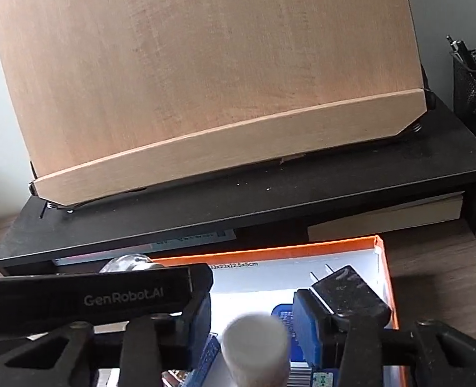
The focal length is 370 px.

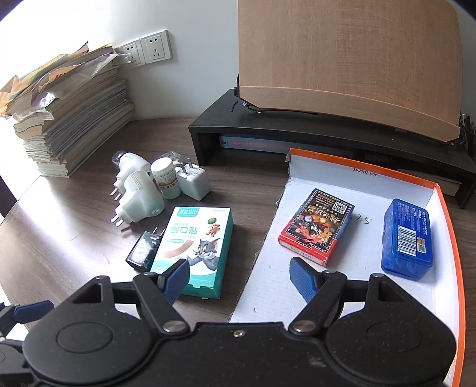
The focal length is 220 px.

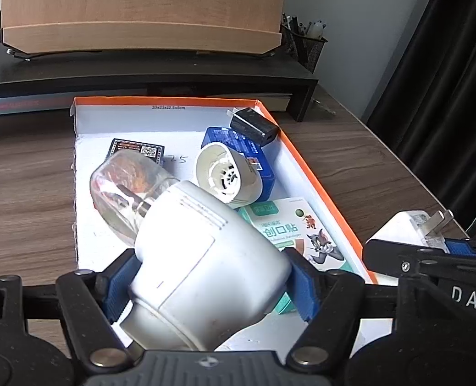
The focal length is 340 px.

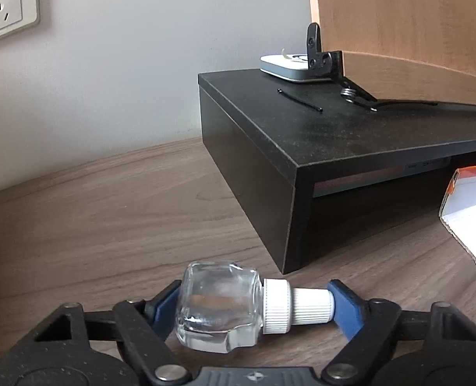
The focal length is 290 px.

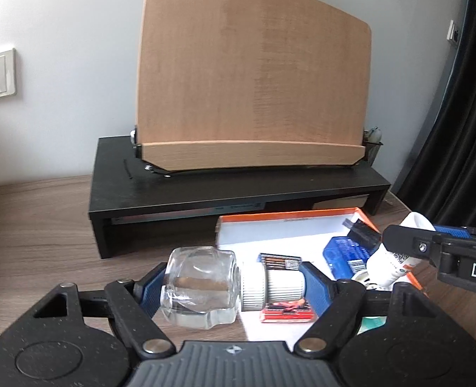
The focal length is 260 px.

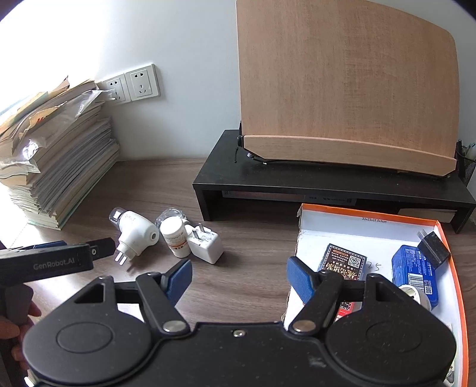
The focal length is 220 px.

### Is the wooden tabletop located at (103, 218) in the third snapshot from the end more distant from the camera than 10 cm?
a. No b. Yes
b.

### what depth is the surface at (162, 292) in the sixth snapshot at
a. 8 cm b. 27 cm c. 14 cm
a.

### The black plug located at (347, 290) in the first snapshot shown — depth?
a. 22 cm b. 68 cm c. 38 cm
a.

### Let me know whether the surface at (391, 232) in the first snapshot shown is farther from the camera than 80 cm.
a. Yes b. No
b.

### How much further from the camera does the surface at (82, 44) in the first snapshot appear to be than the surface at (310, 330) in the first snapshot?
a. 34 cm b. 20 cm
b.

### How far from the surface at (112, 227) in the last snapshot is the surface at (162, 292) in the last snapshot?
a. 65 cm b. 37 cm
b.

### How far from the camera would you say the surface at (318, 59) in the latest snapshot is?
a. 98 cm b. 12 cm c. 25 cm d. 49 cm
c.

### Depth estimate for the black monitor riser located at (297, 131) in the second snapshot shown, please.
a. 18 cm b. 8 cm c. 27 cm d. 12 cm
c.

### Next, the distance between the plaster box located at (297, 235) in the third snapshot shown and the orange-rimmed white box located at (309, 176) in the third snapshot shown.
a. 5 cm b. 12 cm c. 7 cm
c.

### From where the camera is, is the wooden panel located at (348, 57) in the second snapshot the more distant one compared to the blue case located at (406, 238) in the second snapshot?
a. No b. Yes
b.

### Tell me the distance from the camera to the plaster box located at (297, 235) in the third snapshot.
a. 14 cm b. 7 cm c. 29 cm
c.

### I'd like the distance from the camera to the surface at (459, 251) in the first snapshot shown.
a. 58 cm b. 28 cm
b.

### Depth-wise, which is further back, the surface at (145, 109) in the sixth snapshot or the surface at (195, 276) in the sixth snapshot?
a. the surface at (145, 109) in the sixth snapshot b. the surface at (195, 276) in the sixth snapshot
a.

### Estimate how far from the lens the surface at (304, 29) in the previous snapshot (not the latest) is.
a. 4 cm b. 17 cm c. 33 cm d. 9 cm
c.

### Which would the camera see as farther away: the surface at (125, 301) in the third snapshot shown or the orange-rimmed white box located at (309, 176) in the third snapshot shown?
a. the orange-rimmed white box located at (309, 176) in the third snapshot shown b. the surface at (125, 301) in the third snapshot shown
a.

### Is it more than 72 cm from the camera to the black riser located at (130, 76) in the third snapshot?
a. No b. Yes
a.

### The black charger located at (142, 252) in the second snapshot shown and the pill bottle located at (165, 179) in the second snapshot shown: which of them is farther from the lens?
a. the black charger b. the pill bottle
b.

